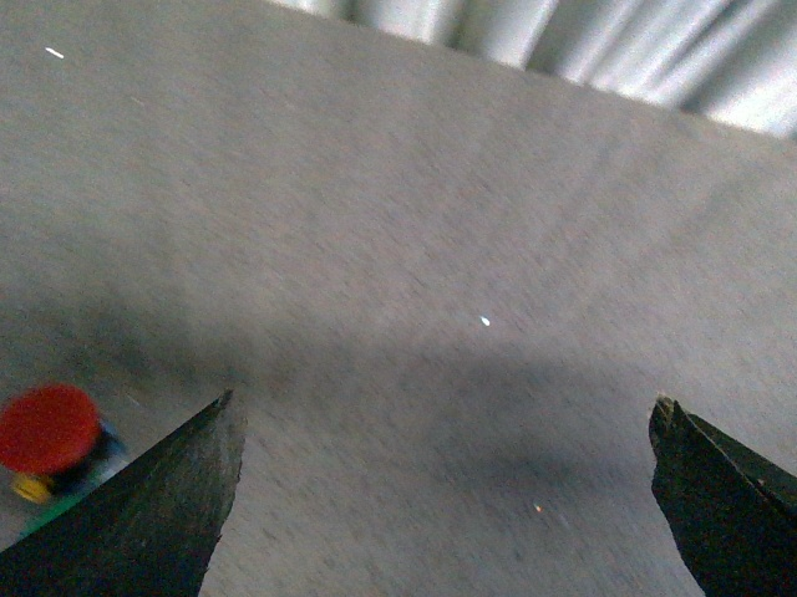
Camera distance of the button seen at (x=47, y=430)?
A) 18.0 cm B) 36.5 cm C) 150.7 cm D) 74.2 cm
A)
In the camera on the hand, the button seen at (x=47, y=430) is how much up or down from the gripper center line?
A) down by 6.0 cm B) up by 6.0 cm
A)
